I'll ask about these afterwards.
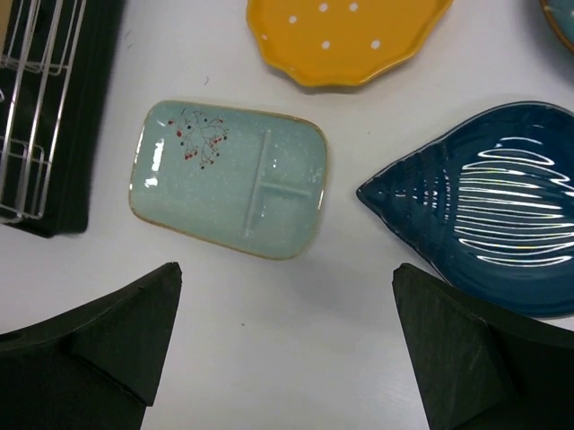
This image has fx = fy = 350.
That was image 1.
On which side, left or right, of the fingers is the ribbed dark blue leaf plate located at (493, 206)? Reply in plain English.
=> Right for the ribbed dark blue leaf plate located at (493, 206).
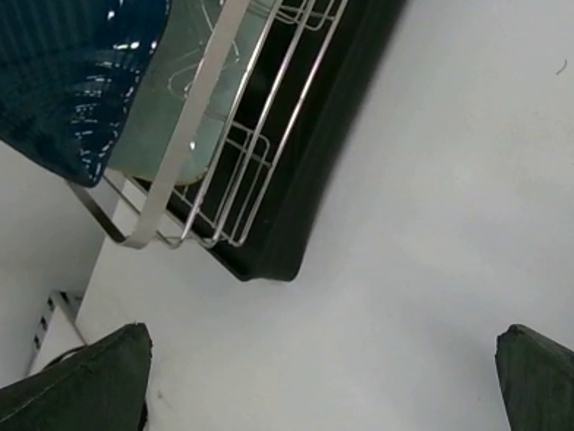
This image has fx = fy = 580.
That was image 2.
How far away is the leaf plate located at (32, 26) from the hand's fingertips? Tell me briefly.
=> About 11.5 inches straight-line.
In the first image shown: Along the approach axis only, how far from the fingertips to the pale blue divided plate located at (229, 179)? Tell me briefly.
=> Around 7.5 inches to go.
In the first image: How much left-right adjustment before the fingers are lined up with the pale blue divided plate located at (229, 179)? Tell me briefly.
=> Something like 2.4 inches left.
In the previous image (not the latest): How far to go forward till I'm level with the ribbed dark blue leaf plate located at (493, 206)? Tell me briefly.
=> Something like 4.2 inches.
